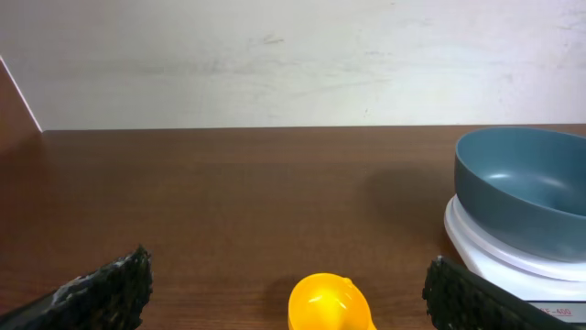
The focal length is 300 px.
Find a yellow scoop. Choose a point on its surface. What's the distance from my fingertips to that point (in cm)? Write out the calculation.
Where the fingertips would meet: at (290, 270), depth ≈ 9.5 cm
Yellow scoop: at (328, 305), depth ≈ 26.0 cm
Forward = object depth - fingertip depth = 26.0 - 9.5 = 16.5 cm
Right of the fingertips ≈ 3.1 cm
Down from the fingertips ≈ 8.9 cm
Straight-line distance = √(forward² + right² + down²) = √(16.5² + 3.1² + 8.9²) = 19.0 cm
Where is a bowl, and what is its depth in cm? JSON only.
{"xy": [519, 175], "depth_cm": 35.1}
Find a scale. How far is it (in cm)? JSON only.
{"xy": [546, 280], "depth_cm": 25.9}
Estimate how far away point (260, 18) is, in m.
0.529
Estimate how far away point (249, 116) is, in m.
0.623
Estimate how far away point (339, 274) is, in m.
0.301
